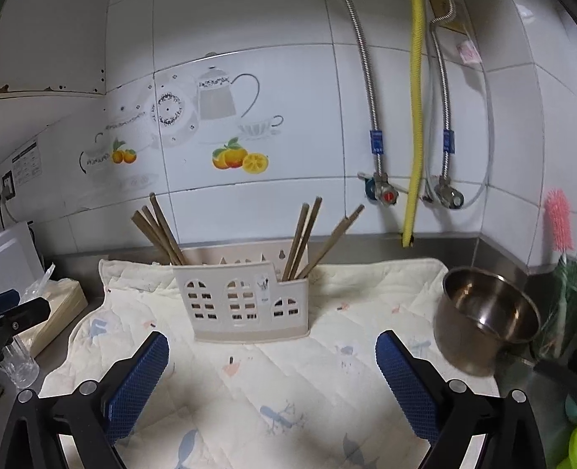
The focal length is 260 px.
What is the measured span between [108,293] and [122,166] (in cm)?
29.1

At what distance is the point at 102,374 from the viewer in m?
0.286

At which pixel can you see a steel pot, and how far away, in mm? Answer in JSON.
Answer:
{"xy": [484, 317], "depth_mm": 343}

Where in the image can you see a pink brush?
(560, 220)

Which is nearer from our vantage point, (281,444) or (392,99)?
(281,444)

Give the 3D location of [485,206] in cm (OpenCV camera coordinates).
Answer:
(43.2, -7.4, 44.0)

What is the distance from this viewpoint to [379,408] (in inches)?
9.69

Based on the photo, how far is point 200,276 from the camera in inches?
13.14

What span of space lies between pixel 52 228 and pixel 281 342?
679mm

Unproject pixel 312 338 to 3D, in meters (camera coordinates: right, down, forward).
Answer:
(0.039, 0.162, 0.381)

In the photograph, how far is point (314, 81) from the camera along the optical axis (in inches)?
15.17

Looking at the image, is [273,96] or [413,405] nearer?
[413,405]

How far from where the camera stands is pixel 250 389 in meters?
0.290

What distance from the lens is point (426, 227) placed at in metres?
0.467

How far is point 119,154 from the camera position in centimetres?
42.9

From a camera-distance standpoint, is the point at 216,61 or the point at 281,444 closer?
the point at 281,444

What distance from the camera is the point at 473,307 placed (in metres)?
0.359

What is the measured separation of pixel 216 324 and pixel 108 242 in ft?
1.194

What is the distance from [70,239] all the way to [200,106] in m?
0.485
